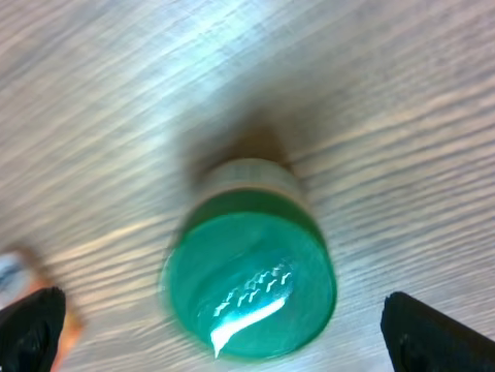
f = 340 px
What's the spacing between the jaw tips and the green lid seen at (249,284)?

2.5 cm

